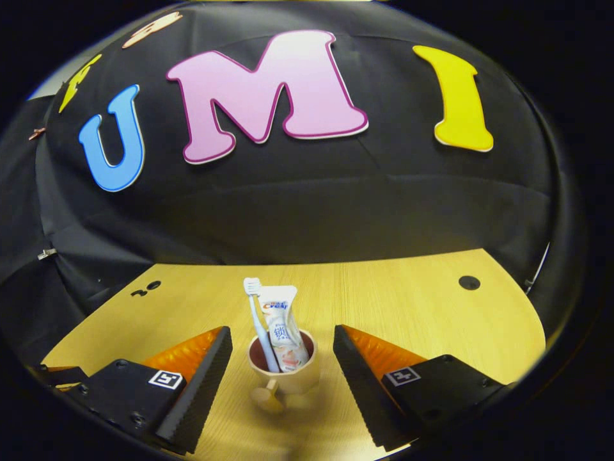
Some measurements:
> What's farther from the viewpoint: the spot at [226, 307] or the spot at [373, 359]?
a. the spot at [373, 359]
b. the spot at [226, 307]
b.
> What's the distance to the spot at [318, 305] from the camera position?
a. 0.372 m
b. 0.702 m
a.
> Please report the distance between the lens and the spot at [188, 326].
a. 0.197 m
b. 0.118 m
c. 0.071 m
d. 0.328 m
d.
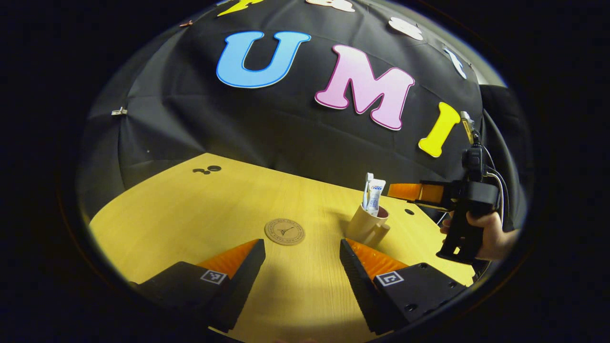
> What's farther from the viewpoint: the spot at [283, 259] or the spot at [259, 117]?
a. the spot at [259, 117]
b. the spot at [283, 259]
a.
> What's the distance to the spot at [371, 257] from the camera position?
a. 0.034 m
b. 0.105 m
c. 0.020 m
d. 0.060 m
b.
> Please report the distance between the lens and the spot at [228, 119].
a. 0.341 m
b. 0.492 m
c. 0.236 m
b.
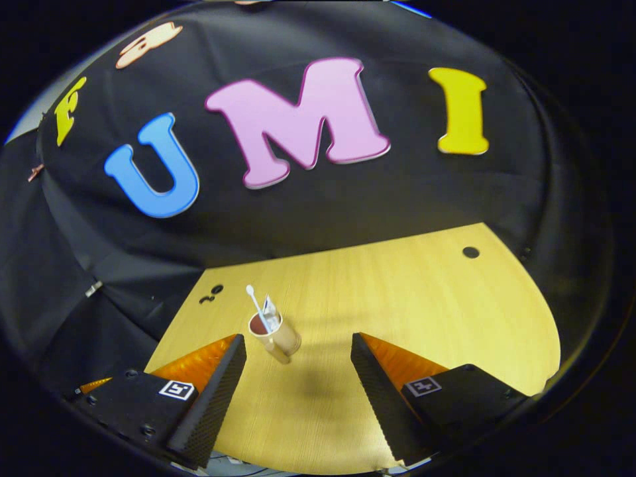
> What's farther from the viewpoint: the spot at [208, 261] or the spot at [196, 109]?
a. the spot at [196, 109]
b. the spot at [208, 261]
b.
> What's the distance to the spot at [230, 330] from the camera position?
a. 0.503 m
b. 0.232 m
a.
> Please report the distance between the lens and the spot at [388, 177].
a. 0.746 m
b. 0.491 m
b.
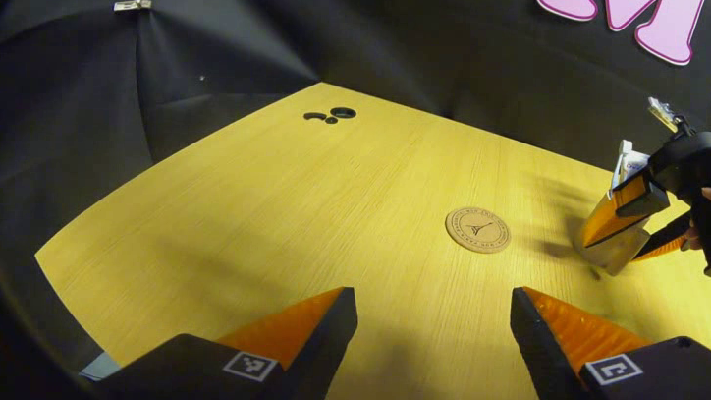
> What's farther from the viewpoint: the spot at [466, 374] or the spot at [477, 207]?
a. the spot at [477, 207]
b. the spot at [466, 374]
a.
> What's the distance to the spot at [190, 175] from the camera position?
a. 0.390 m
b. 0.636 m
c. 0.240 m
a.
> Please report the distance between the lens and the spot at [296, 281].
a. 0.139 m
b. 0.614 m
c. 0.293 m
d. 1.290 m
c.
